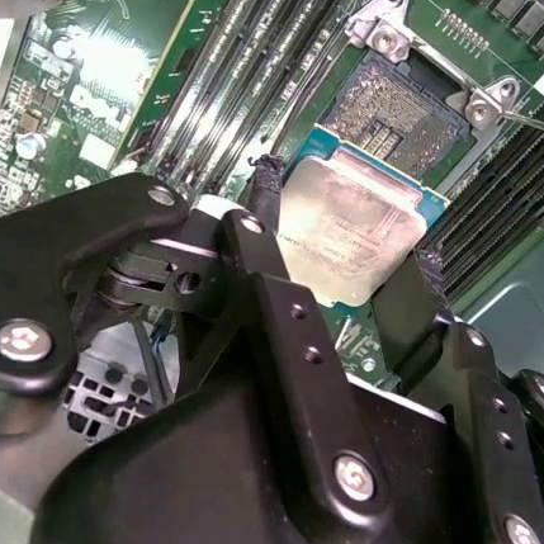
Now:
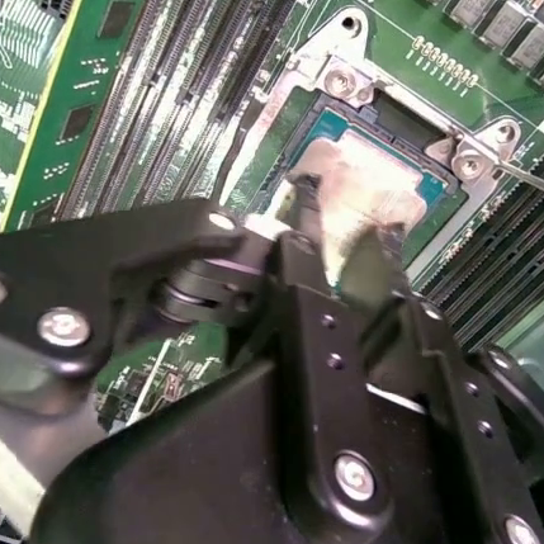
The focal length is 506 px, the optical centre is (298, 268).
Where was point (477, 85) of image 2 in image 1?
[488, 49]
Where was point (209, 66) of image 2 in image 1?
[285, 24]
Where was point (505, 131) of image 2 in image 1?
[507, 87]
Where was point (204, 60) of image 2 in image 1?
[282, 19]
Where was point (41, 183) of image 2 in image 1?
[151, 107]
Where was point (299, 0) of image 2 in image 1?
out of view
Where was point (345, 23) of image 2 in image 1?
out of view
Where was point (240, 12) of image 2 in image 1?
out of view
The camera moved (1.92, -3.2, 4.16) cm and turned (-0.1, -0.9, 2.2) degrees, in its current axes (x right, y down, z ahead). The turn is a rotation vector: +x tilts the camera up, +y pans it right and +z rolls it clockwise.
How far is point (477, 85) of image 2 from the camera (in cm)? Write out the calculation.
In image 1: (488, 49)
Lens distortion: small
Without the rotation = (488, 49) rotated by (0.1, 0.9, -2.2) degrees = (489, 39)
Disparity in y = 39 − 85 = -46 px
Pixels from centre = 39 − 268 = -229 px
Depth = (focal length × move down − pixels from centre × move ahead) / disparity = (506 × (-3.2) − (-229) × 4.16) / (-46) = (-1619.2 − (-952.64)) / (-46) = -666.56 / (-46) = 14.5 cm
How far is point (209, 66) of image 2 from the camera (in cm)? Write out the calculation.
In image 1: (285, 24)
Lens distortion: small
Without the rotation = (285, 24) rotated by (0.1, 0.9, -2.2) degrees = (284, 24)
Disparity in x = 284 − 209 = 75 px
Pixels from centre = 284 − 298 = -14 px
Depth = (focal length × move right − pixels from centre × move ahead) / disparity = (506 × 1.92 − (-14) × 4.16) / 75 = (971.52 − (-58.24)) / 75 = 1029.76 / 75 = 13.7 cm
